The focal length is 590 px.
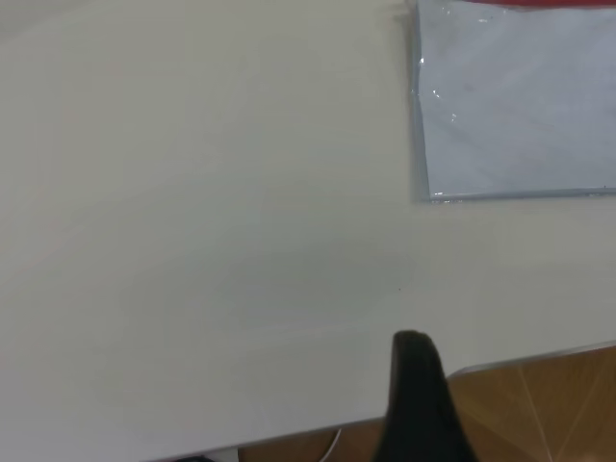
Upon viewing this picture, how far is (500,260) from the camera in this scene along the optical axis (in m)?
0.497

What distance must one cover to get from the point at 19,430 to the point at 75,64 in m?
0.359

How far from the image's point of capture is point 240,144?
0.556 meters

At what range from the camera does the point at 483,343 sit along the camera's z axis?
18.32 inches

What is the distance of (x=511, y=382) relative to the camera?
1.221 meters

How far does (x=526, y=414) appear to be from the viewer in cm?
120.1

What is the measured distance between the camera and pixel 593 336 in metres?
0.467

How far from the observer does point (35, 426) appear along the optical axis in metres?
0.443

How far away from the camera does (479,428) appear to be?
119.3 cm

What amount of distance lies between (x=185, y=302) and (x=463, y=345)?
0.226 m

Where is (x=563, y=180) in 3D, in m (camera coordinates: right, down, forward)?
(0.221, -0.051, 0.528)

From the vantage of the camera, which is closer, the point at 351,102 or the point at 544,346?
the point at 544,346

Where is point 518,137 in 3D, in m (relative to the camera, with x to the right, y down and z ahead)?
(0.188, -0.093, 0.549)

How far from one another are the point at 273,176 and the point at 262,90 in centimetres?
10.0

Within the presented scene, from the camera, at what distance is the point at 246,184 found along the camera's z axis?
1.759ft

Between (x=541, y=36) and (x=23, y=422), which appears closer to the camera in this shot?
(x=23, y=422)

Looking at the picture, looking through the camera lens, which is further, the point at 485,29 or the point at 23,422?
the point at 485,29

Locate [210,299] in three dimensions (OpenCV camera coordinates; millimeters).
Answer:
(-86, 51, 486)

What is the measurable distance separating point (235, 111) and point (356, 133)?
0.120 m

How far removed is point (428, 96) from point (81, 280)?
35.8 centimetres

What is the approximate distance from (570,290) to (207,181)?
325 mm
